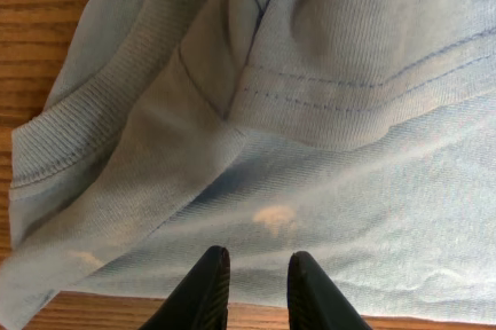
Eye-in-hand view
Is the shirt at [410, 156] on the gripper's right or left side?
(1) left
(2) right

2

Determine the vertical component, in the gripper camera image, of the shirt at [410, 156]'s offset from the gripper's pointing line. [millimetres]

9 mm up

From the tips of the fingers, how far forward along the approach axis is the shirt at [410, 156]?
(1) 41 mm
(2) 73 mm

1

